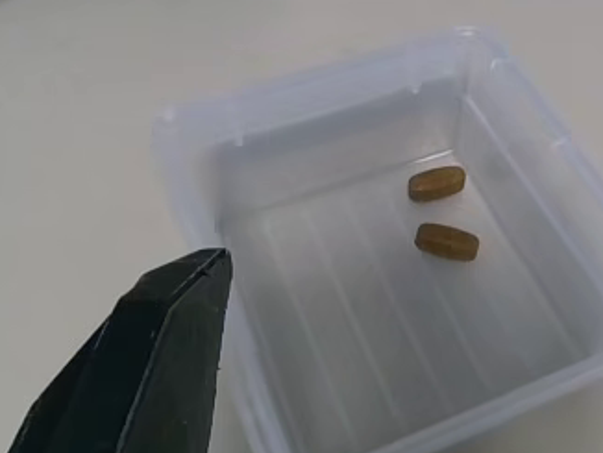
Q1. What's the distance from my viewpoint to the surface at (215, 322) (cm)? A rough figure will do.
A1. The camera is 12 centimetres from the surface at (215, 322).

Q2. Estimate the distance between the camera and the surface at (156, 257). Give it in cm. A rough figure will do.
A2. Around 24 centimetres.

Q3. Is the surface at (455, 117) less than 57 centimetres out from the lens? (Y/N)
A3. Y.

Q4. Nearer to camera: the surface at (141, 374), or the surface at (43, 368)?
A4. The surface at (141, 374), it seems.

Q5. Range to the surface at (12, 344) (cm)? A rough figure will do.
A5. Looks like 22 centimetres.

